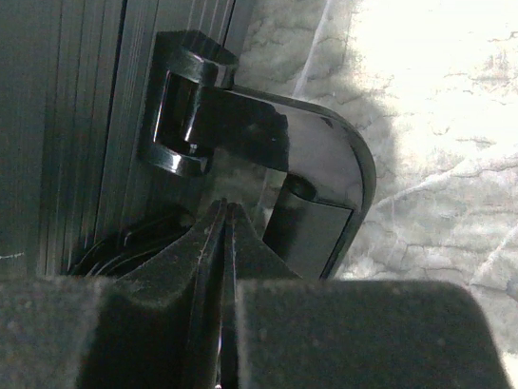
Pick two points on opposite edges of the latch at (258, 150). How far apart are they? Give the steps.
Real size ≈ 7.5 cm
Edges: (151, 71), (359, 224)
Size in pixels = √((359 − 151)² + (224 − 71)²) = 258 px
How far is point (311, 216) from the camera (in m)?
0.124
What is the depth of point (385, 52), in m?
0.120
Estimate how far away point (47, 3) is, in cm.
7.8
